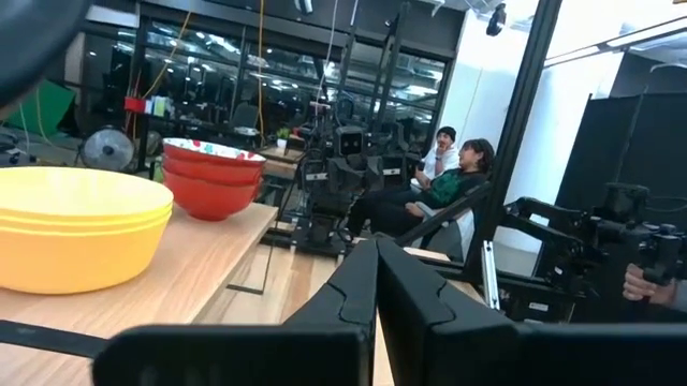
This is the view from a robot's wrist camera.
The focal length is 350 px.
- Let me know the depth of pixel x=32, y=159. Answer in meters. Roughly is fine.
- 3.34 meters
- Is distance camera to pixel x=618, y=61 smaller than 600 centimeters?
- yes
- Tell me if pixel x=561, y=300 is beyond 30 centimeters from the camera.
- yes
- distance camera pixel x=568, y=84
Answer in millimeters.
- 3479 millimeters
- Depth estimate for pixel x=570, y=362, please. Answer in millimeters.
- 36 millimeters
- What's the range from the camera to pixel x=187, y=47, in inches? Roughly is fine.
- 154 inches
